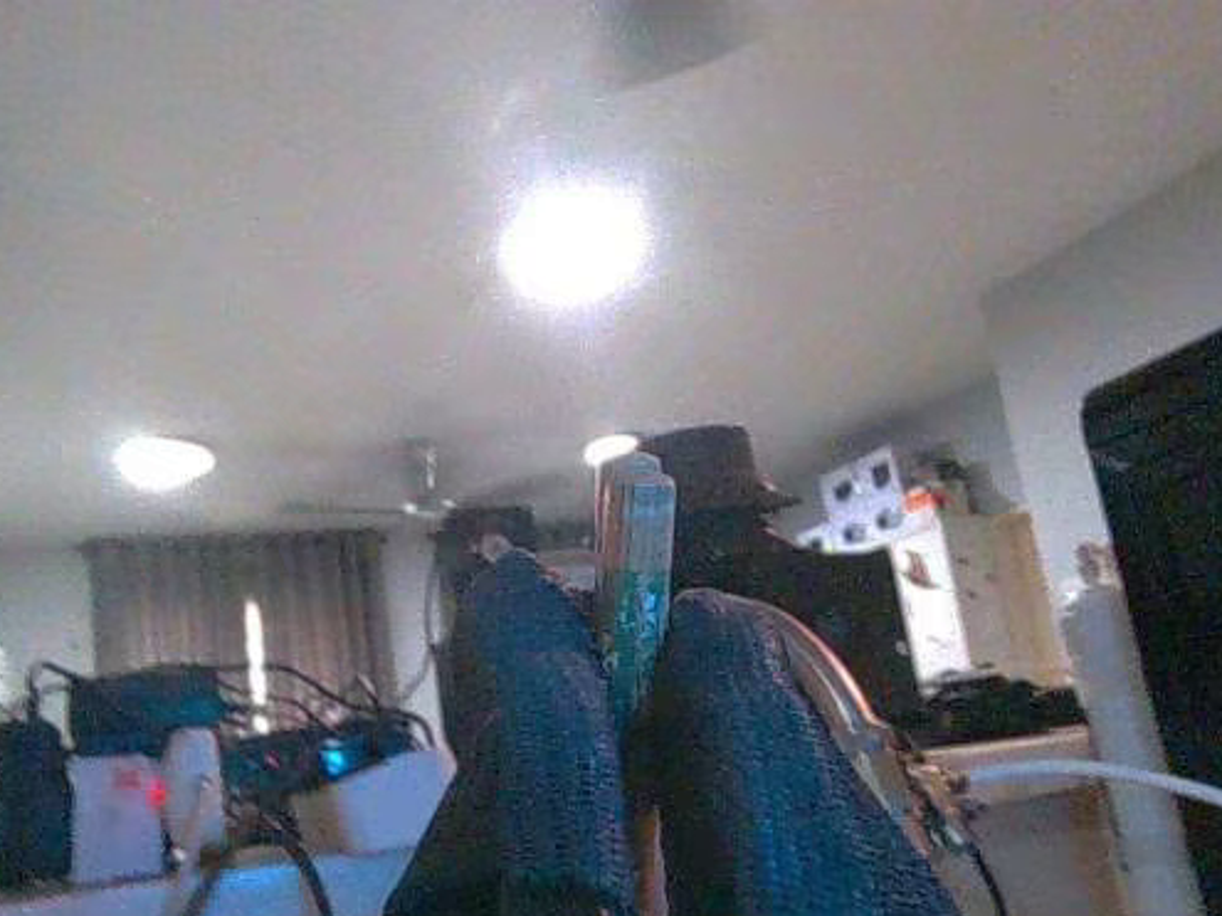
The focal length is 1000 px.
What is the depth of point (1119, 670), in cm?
61.2
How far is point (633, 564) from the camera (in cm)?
8.8
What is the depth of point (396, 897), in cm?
6.8
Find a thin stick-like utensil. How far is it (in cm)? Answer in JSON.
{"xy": [635, 556], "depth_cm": 8.8}
